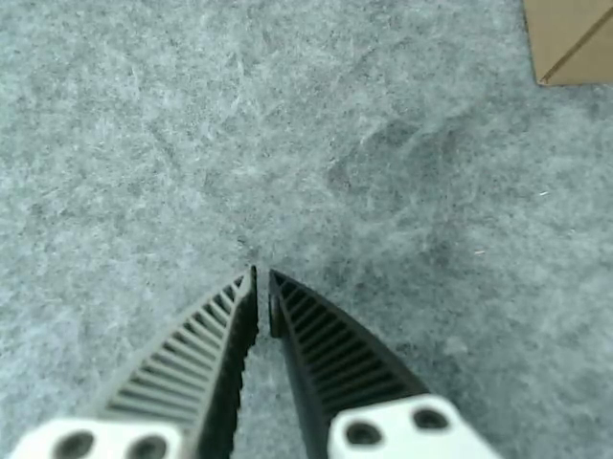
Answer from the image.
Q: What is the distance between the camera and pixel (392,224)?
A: 15.0 cm.
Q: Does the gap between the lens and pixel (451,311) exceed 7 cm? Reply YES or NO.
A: YES.
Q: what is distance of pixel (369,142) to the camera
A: 15.6 cm.
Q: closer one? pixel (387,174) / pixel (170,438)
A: Pixel (170,438).
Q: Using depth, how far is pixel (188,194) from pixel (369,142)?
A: 6.8 cm.
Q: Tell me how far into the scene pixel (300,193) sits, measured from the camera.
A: 15.3 cm.
